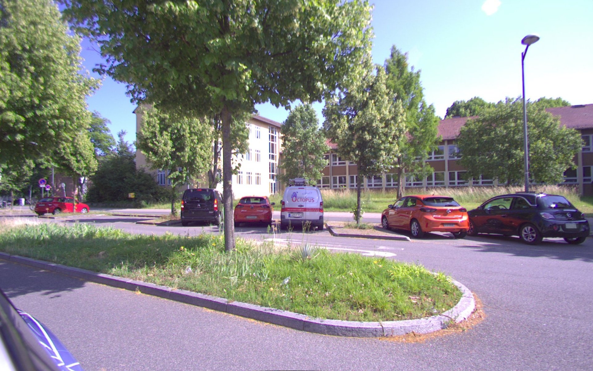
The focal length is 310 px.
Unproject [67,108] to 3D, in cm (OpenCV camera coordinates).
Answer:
(-804, -263, 1102)

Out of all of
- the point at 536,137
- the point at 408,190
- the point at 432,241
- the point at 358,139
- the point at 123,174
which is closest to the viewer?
the point at 432,241

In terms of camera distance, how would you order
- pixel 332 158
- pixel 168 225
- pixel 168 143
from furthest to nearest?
pixel 332 158
pixel 168 143
pixel 168 225

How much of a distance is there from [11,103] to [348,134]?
11.1 m

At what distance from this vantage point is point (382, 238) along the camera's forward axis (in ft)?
31.5

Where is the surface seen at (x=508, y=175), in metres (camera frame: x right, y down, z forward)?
(20.83, -0.81, 29.63)

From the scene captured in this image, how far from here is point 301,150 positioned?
37.2m

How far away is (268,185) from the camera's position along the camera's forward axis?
50.6 m

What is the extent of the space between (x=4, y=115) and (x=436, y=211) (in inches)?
530

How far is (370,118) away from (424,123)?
17724 mm

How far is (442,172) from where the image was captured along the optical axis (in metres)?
42.8

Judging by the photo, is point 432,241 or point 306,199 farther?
point 306,199

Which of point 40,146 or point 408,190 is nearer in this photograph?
point 40,146

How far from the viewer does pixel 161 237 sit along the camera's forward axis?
1055cm

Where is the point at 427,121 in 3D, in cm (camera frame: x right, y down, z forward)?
(1214, -547, 2756)

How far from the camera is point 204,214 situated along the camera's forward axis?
14.1m

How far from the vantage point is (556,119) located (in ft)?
81.3

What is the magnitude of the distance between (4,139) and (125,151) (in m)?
39.4

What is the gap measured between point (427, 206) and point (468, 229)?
137 centimetres

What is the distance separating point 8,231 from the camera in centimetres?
955

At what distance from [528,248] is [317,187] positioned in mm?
6863

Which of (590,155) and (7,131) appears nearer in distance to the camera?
(7,131)

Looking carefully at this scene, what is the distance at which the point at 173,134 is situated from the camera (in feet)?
59.8
